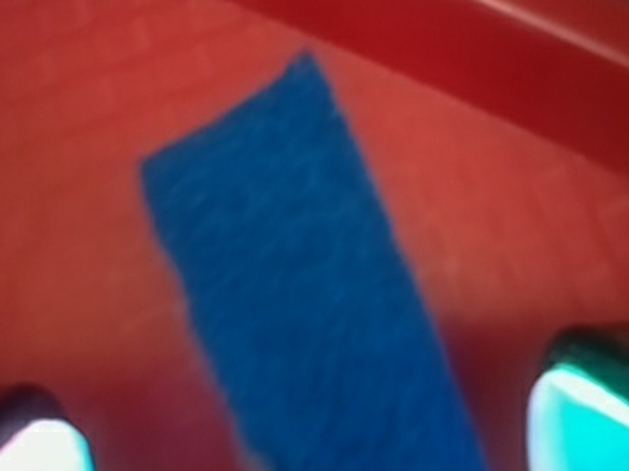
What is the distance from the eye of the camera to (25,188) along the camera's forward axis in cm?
10.3

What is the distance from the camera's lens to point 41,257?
10.1 centimetres

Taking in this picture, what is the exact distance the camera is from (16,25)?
0.106 m

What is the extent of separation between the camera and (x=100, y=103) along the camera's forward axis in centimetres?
10.5

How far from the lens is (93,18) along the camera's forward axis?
10.7 centimetres

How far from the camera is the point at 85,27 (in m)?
0.106

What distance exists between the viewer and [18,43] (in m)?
0.106
